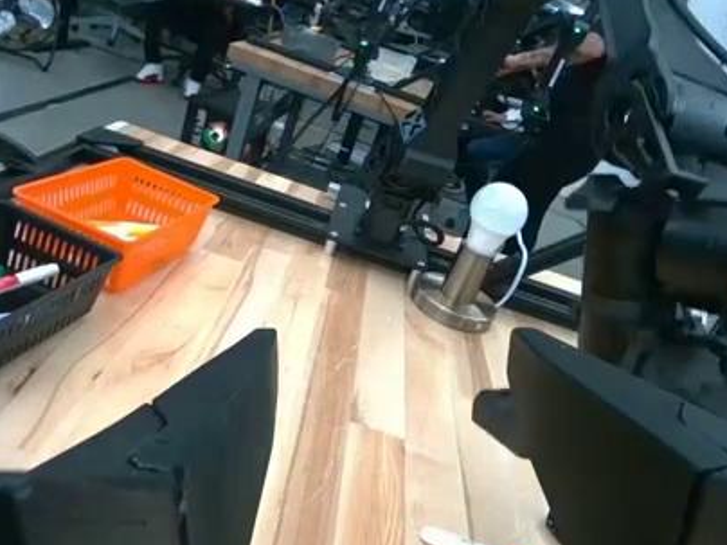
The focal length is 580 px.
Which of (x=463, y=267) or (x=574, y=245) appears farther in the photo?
(x=574, y=245)

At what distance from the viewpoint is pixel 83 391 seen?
37.3 cm

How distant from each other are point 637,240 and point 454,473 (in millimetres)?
219

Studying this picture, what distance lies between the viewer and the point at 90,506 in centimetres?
4.2

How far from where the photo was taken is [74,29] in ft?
14.245

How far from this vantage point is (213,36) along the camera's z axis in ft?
12.394

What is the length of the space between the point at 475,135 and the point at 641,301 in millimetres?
2318

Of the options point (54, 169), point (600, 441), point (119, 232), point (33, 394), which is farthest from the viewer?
point (54, 169)

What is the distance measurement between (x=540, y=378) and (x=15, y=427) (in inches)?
13.26

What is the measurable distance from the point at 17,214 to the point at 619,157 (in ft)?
1.376

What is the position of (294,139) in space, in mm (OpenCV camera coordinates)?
(-372, -710, 3085)

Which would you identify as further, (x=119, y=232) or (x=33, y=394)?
(x=119, y=232)

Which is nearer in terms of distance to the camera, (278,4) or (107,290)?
(107,290)

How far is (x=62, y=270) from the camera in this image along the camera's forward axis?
436mm

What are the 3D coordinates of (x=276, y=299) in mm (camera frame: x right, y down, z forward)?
(-83, 26, 554)

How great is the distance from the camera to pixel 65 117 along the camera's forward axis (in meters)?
3.075

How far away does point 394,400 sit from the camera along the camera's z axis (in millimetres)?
480

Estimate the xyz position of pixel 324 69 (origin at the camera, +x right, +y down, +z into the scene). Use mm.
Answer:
(-129, -670, 1899)

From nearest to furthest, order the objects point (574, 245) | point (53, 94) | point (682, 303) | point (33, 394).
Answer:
point (682, 303) < point (33, 394) < point (574, 245) < point (53, 94)

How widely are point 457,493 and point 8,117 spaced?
3.238 metres

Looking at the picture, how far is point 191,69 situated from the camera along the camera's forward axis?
3.907 m

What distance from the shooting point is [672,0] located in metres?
0.362

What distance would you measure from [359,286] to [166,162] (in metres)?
0.302
